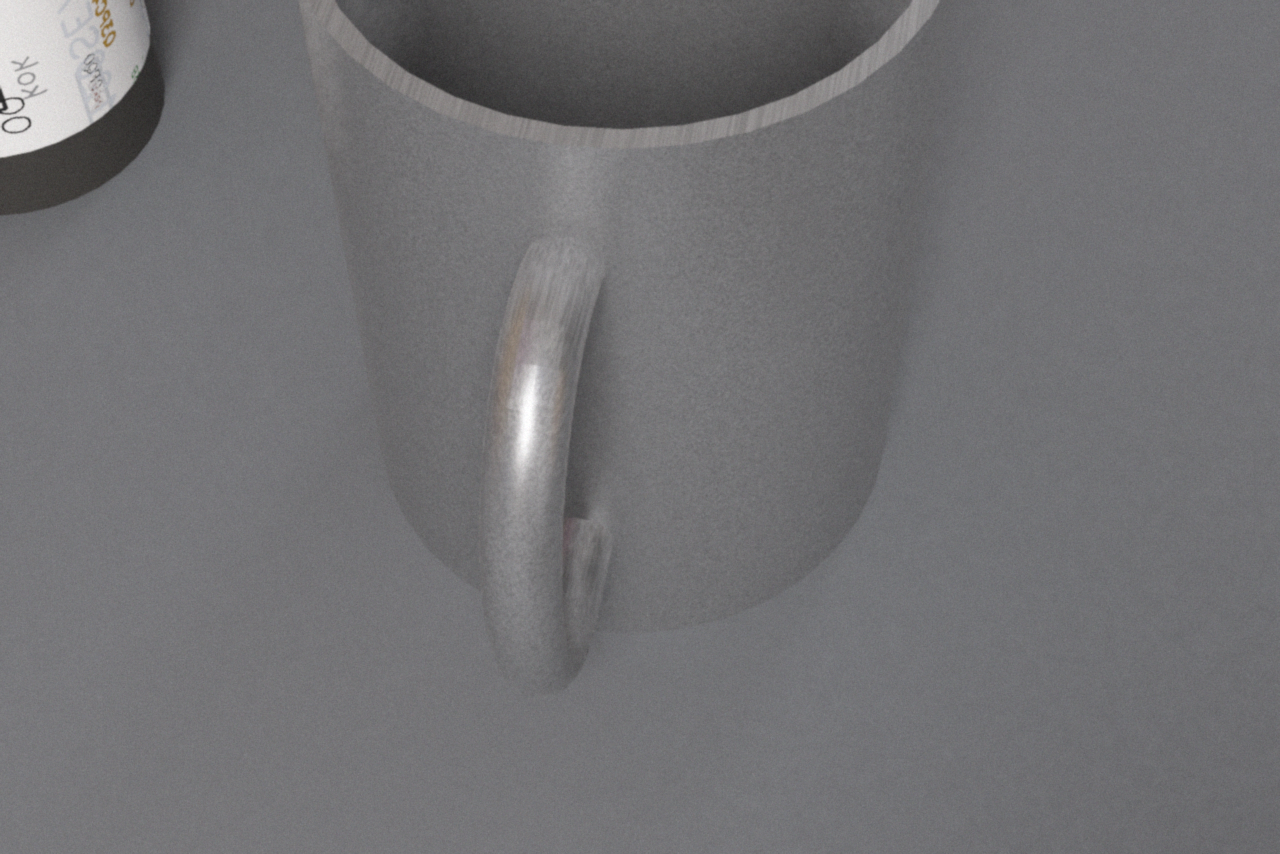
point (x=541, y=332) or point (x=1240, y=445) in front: point (x=541, y=332)
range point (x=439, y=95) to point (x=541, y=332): 3.0 centimeters
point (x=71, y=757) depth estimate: 32.0 centimeters
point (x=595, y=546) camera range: 30.5 centimeters
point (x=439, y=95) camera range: 24.6 centimeters
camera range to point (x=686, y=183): 24.7 centimeters
